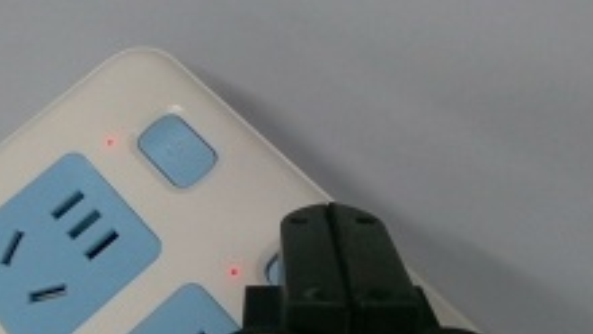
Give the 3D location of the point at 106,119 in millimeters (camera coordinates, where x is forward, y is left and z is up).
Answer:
(131, 43, 10)

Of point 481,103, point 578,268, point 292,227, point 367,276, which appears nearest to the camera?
point 367,276

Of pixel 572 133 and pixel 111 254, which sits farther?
pixel 572 133

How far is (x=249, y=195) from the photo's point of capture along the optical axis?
11.9cm

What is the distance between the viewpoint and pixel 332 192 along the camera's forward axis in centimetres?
15.1

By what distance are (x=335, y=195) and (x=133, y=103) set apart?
55 millimetres

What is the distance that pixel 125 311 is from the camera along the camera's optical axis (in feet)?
0.360

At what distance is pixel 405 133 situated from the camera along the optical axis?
157 millimetres

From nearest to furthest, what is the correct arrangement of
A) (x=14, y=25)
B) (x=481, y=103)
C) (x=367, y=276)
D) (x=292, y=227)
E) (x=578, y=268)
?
(x=367, y=276)
(x=292, y=227)
(x=578, y=268)
(x=481, y=103)
(x=14, y=25)

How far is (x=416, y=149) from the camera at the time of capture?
0.507 ft

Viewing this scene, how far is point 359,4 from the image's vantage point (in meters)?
0.177

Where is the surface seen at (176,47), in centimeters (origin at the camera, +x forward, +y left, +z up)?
(17.5, 3.6, 3.5)

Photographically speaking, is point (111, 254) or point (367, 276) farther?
point (111, 254)

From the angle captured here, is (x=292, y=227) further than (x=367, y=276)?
Yes

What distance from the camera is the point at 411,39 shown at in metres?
0.170

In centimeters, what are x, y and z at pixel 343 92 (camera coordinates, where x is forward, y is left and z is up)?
(16.4, -1.3, 2.0)

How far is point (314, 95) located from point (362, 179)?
0.028m

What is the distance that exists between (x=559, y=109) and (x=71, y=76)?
136mm

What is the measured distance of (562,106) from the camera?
15.7cm

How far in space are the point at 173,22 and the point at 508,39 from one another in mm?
96

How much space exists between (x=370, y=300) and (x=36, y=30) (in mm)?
152

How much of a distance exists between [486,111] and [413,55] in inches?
1.02

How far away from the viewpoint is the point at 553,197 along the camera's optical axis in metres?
0.146
